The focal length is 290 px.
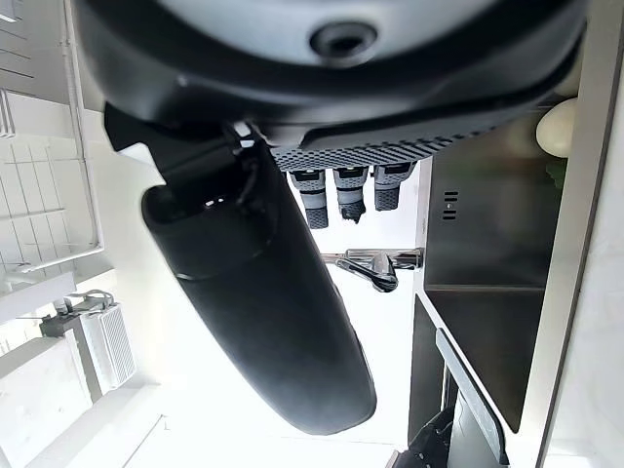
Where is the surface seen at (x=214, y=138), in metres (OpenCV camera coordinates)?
(-0.017, -0.019, 0.051)

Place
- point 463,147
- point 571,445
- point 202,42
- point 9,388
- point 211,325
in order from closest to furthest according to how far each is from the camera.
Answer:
1. point 202,42
2. point 211,325
3. point 571,445
4. point 463,147
5. point 9,388

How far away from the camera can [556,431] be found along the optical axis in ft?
0.60

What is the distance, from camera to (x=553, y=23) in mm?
41

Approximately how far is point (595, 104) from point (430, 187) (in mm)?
300

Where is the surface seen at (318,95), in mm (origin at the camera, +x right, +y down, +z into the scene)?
(1, -24, 48)

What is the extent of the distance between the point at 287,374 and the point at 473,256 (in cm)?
45.6

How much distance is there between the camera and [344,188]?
0.16 meters

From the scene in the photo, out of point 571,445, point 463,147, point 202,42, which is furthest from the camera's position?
point 463,147

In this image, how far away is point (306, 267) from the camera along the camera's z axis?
0.06 m

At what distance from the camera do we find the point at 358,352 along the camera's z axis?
75mm

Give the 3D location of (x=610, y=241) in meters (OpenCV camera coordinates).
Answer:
(0.141, -0.002, 0.138)

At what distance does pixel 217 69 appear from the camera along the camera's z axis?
0.04 meters

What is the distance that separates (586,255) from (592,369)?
5.9 cm

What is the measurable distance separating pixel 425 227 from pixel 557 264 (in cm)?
28.2

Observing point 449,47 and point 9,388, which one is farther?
point 9,388

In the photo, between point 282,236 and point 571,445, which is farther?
point 571,445

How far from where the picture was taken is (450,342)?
0.35 m

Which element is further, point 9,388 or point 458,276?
point 9,388

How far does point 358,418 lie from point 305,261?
2.02 inches

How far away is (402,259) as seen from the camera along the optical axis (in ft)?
1.59

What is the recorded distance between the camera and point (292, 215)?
6.1cm

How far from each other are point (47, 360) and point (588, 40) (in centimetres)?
220.7
